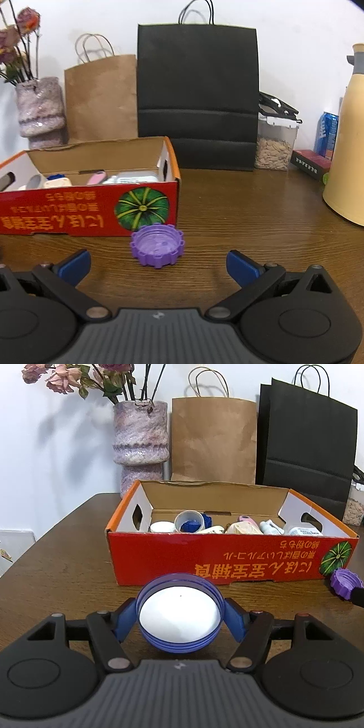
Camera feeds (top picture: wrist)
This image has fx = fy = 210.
Question: In this image, is the purple cap at pixel [157, 248] narrower than 10 cm? True or false?
Answer: True.

Question: What depth would a depth sensor at the camera report for the red box at pixel [69, 212]?
Answer: About 22.6 cm.

Question: Compare the wooden table at pixel [243, 224] with the purple cap at pixel [157, 248]: which one is closer to the camera?
Answer: The purple cap.

